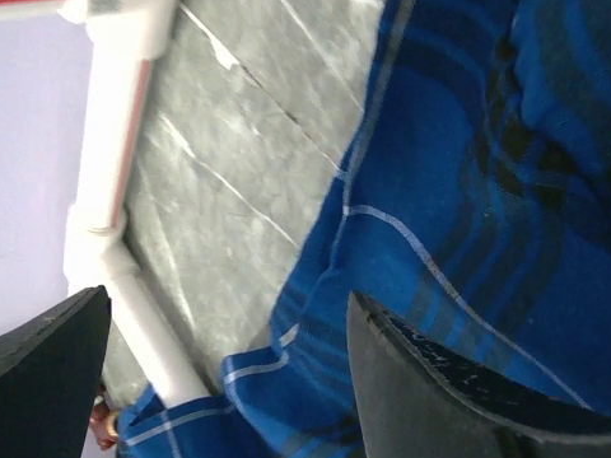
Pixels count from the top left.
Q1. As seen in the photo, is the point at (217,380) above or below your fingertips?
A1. Below

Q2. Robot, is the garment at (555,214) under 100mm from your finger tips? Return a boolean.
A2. True

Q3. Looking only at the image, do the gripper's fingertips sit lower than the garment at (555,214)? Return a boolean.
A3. True

